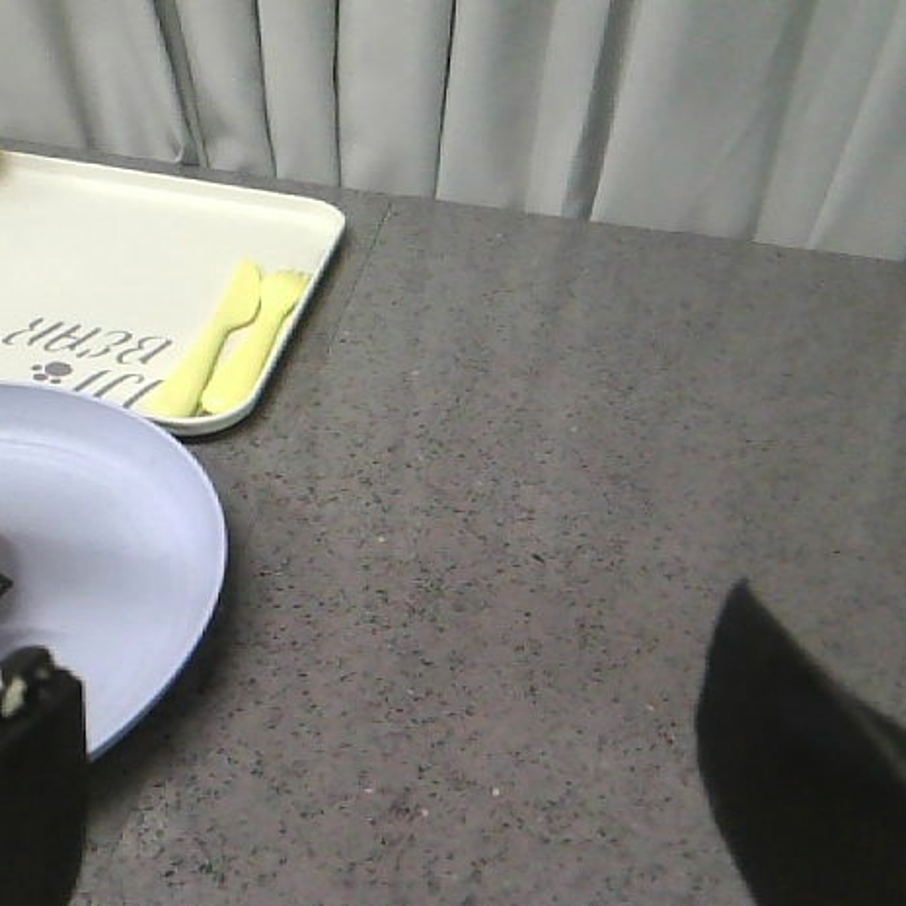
Looking at the image, how far left or right of the fingertips is the plate @ <110, 521>? Reply in plain English. Just about 4.4 inches left.
Along the line the hand is pointing, how far ahead of the fingertips does the plate @ <110, 521> lie? Reply in plain English. It's 10.5 inches.
